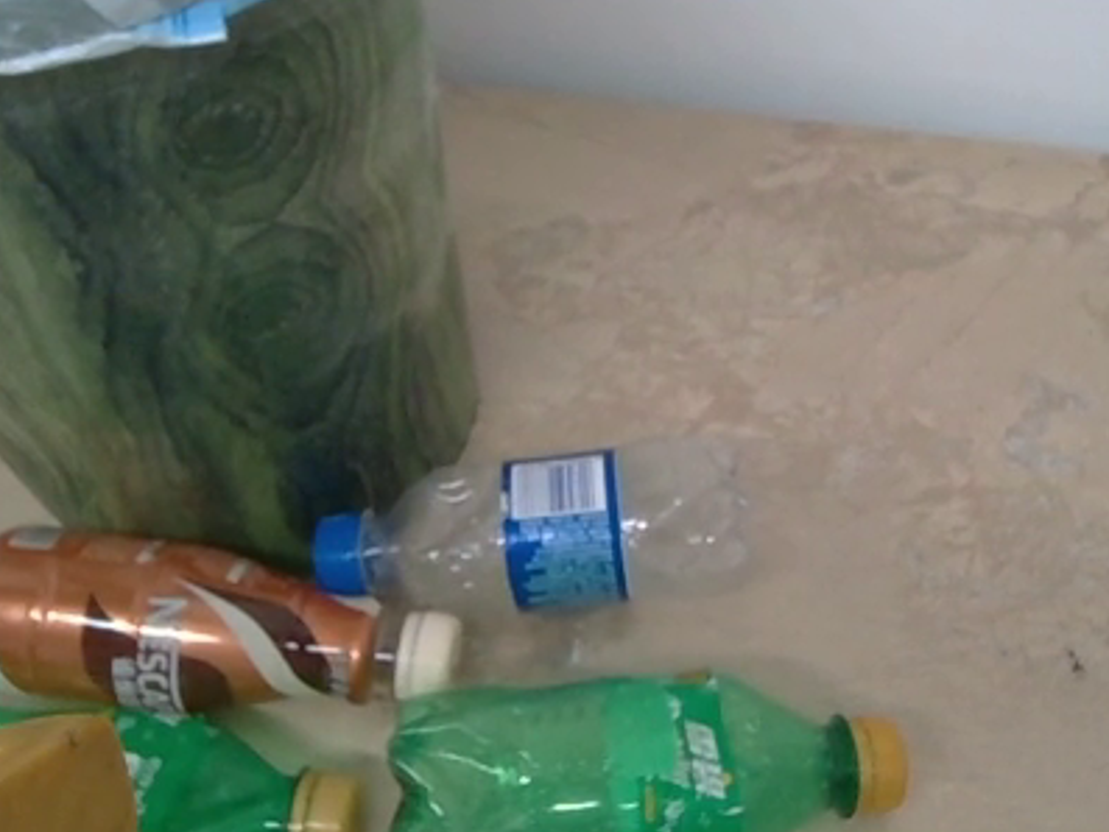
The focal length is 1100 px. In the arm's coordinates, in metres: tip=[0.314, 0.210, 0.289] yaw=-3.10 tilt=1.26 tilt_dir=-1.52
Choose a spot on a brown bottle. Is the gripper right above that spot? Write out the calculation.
Brown bottle: at (160, 626)
Where the gripper would land: below the image
Gap right in the image ≈ -0.181 m
Gap up in the image ≈ 0.156 m
Image right, in the arm's axes = (cos(yaw), sin(yaw)) = (cos(-3.10), sin(-3.10)) = (-0.999, -0.042)
Image up, in the arm's axes = (-sin(yaw), cos(yaw)) = (0.042, -0.999)
Move = gap right × image right + gap up × image up = -0.181 × (-0.999, -0.042) + 0.156 × (0.042, -0.999) = (0.187, -0.148) m
Target = tip + move = (0.314, 0.210) + (0.187, -0.148) = (0.501, 0.062) m
Length of the move = √(0.187² + (-0.148)²) = 0.238 m
Lined up (within 0.02 m)? 0.238 ≥ 0.02, so no
